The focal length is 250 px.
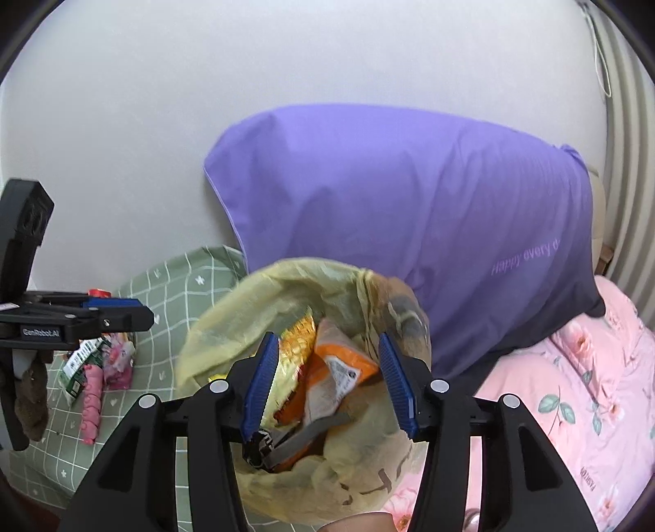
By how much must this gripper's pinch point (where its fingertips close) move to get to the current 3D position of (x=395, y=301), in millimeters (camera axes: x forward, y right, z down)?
(66, 52, -15)

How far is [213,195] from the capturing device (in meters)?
0.387

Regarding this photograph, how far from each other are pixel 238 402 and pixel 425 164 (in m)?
0.350

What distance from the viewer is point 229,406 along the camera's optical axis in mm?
69

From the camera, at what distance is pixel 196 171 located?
0.356 metres

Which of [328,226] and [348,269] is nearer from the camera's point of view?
[348,269]

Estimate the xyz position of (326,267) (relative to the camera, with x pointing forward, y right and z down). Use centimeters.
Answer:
(24.6, -0.1, -0.8)

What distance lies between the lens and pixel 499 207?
0.364 metres

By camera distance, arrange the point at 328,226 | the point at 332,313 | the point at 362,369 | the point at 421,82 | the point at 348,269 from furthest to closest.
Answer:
the point at 421,82, the point at 328,226, the point at 332,313, the point at 348,269, the point at 362,369

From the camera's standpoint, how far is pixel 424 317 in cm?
18.3

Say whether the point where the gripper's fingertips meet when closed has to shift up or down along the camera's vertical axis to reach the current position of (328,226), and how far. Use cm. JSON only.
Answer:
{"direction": "up", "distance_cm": 9.7}

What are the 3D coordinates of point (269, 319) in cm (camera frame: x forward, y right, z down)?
(26.9, -6.3, 4.9)

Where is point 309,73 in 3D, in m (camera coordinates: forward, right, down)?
(0.318, -0.030, -0.331)

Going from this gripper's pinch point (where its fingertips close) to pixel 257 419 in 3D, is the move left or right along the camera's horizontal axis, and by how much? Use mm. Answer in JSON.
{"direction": "left", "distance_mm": 25}

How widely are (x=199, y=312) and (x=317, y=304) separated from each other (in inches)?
8.01

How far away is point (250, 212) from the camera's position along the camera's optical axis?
13.49 inches

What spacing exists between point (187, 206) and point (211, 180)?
0.089 m

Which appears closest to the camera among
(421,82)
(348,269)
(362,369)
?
(362,369)

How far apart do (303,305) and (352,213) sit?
0.129 metres

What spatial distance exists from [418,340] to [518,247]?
0.430m

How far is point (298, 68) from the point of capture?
310 millimetres

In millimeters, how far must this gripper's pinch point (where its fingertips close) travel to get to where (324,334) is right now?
124

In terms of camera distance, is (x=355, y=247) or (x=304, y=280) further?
(x=355, y=247)

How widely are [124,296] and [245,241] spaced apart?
30.3 cm

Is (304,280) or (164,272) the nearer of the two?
(304,280)

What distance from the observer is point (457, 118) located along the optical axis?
374mm

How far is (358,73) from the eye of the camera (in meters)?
0.334
